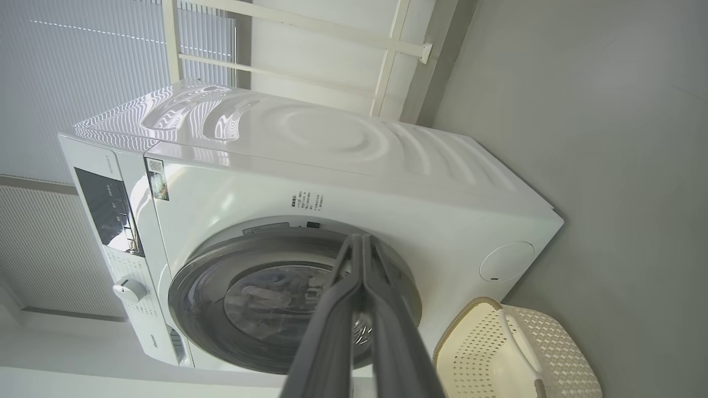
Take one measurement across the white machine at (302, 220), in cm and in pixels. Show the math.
True size ≈ 61.3 cm
Opposite edges: (275, 372), (324, 106)
Apparent size = √((324 - 275)² + (372 - 106)²) = 270 px
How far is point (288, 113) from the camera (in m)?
0.581
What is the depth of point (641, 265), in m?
0.349
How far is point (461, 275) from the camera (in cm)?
50.3
